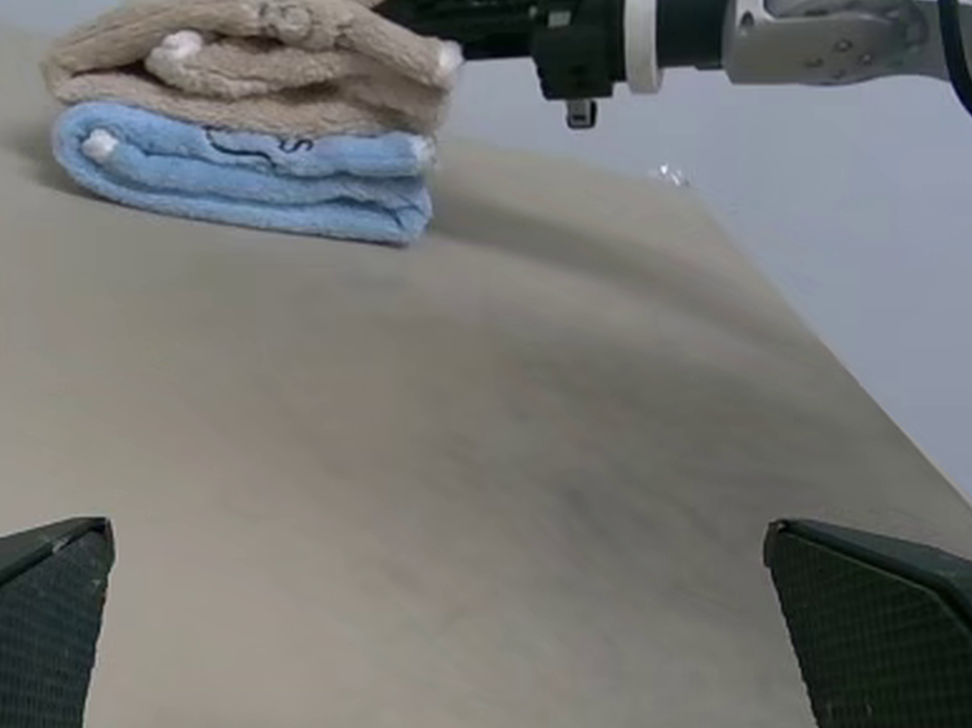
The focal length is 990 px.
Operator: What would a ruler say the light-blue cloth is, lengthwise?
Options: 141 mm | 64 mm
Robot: 141 mm
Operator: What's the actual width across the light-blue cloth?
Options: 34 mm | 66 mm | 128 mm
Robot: 34 mm
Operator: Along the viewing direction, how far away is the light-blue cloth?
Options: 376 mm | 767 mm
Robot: 376 mm
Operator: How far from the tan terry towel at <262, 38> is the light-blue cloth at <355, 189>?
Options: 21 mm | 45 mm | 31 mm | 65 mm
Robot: 65 mm
